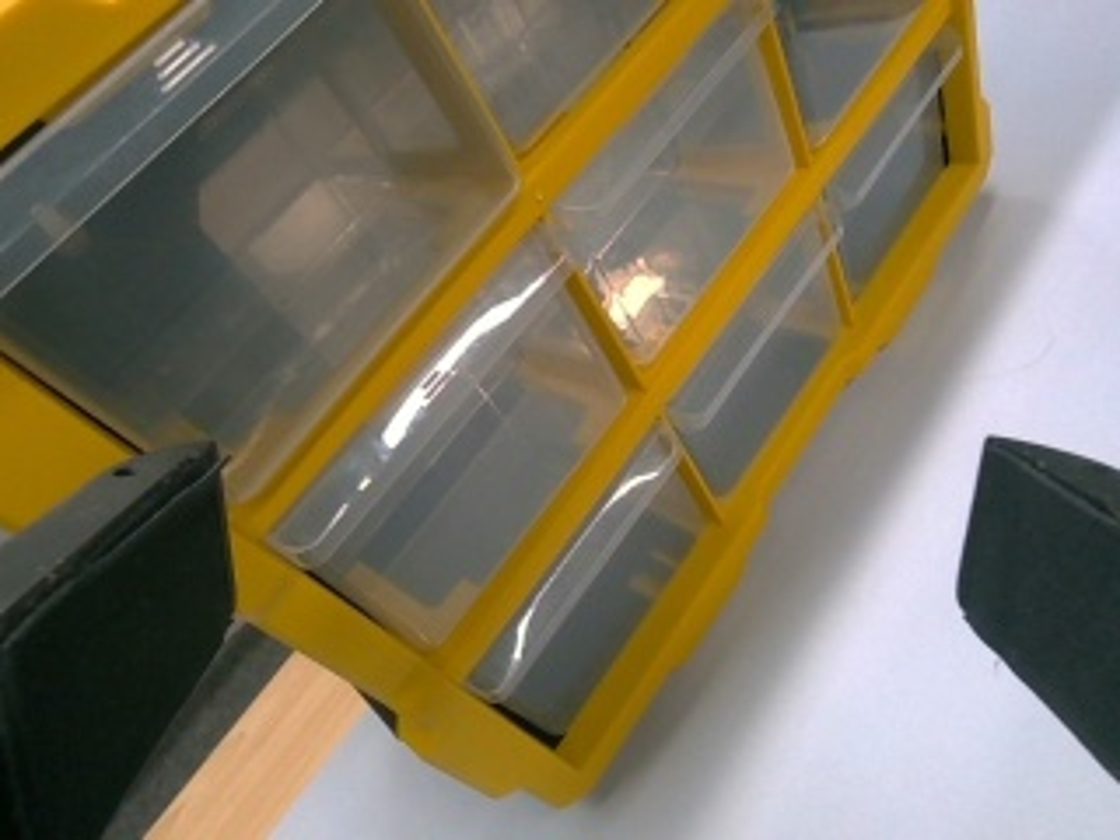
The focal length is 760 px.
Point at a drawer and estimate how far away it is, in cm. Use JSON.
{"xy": [414, 516], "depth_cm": 22.0}
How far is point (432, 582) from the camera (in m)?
0.233
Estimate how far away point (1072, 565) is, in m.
0.077
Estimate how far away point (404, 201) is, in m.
0.187
